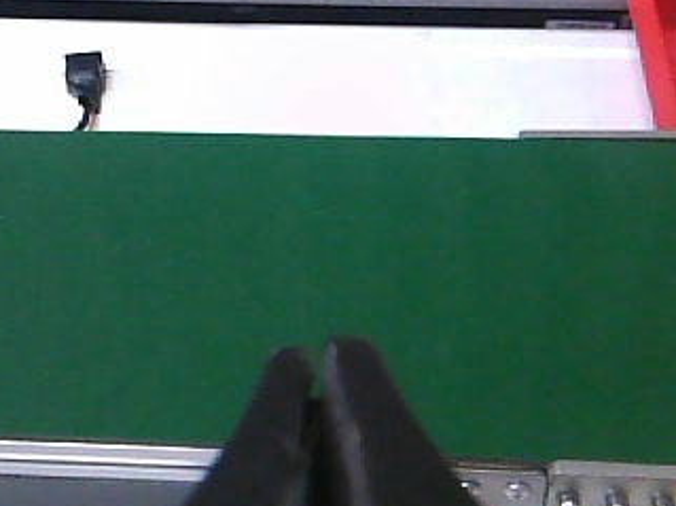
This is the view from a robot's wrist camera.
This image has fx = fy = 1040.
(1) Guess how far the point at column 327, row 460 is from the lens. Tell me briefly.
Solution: Close to 9 cm.
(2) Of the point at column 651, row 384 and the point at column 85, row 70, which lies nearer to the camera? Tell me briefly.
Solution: The point at column 651, row 384.
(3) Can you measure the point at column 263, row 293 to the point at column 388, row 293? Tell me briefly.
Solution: Around 5 cm.
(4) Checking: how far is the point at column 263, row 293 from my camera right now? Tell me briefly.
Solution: About 38 cm.
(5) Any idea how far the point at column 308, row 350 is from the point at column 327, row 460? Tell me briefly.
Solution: Somewhere around 27 cm.
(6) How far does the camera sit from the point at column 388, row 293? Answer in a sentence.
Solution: Its depth is about 38 cm.
